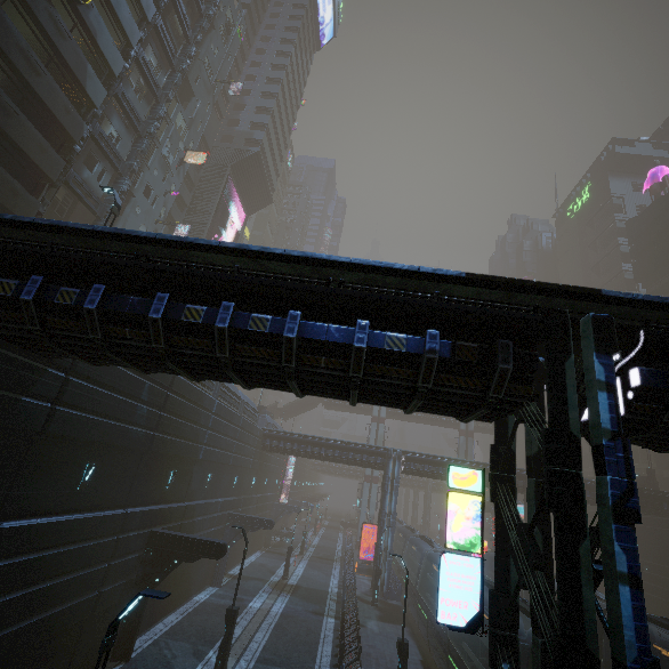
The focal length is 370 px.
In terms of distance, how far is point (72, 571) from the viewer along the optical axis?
12979 millimetres

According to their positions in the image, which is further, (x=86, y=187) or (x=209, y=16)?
(x=209, y=16)

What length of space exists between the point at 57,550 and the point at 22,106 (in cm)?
2082

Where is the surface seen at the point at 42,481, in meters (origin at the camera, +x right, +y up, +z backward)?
(-8.74, -4.41, -11.22)

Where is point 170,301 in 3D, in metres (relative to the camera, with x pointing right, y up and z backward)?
(-3.28, 0.65, -7.43)

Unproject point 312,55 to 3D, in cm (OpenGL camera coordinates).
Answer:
(-389, 4997, -6576)

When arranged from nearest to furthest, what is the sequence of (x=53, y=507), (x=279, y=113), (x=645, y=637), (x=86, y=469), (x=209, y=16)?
1. (x=645, y=637)
2. (x=53, y=507)
3. (x=86, y=469)
4. (x=209, y=16)
5. (x=279, y=113)

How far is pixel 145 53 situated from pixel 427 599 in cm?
4754

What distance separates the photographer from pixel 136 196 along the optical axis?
32.1 m

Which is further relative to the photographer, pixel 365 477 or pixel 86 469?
pixel 365 477

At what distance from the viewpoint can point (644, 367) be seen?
260 inches

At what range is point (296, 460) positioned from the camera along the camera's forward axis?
195ft

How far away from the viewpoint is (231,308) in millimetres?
7169

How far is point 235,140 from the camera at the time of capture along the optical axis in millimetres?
47326

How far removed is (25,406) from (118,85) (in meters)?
25.5

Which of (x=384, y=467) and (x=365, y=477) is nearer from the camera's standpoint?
(x=384, y=467)

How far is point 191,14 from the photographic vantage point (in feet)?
119

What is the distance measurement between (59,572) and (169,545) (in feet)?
18.2

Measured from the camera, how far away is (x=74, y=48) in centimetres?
2093

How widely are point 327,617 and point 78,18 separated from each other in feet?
130

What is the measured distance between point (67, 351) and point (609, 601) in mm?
11320

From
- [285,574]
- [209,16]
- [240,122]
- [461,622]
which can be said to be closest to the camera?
[461,622]

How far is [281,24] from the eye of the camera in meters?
56.6
